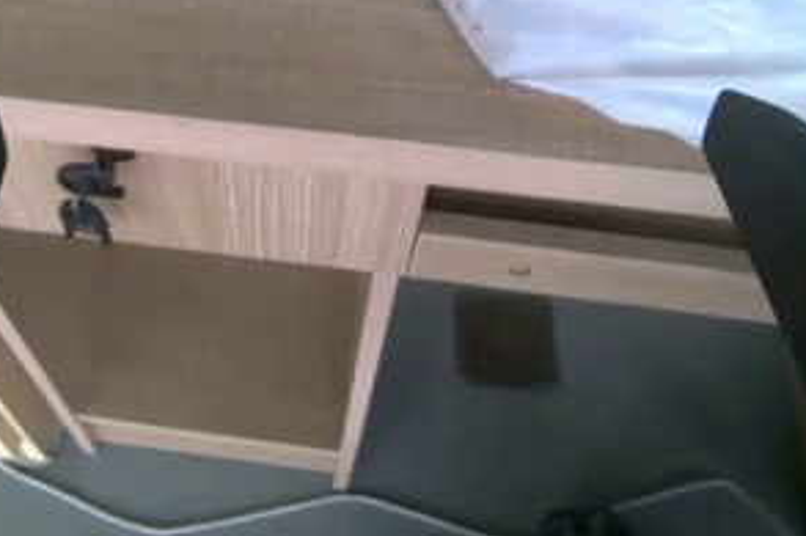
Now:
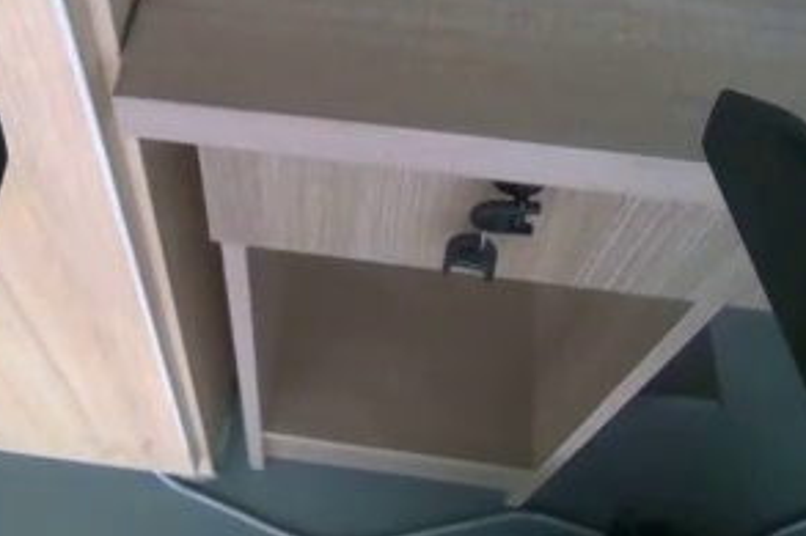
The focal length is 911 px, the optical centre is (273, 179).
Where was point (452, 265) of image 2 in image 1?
[73, 230]
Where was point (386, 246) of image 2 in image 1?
[36, 214]
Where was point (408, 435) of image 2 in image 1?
[221, 418]
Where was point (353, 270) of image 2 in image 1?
[182, 257]
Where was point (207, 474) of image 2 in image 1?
[38, 458]
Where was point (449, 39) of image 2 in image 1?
[24, 7]
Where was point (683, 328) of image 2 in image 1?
[377, 301]
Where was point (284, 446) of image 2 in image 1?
[110, 430]
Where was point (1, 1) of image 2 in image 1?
out of view
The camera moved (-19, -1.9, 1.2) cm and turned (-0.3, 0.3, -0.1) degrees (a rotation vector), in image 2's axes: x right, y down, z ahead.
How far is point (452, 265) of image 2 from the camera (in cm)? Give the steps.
Match in image 1: (73, 230)
Lens distortion: small
With the camera's turn undone = (73, 230) rotated by (0.3, -0.3, 0.1) degrees = (68, 225)
Shift in x = 68 - 452 = -384 px
Pixels from centre = 68 - 273 = -205 px
Depth = (focal length * move right - pixels from centre * move ahead) / shift = (911 * (-19) - (-205) * 1.2) / (-384) = (-17309 - (-246)) / (-384) = -17063 / (-384) = 44.4 cm
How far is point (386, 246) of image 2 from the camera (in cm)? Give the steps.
Match in image 1: (36, 214)
Lens distortion: small
With the camera's turn undone = (36, 214) rotated by (0.3, -0.3, 0.1) degrees = (31, 209)
Shift in x = 31 - 386 = -355 px
Pixels from centre = 31 - 273 = -242 px
Depth = (focal length * move right - pixels from centre * move ahead) / shift = (911 * (-19) - (-242) * 1.2) / (-355) = (-17309 - (-290.4)) / (-355) = -17018.6 / (-355) = 47.9 cm
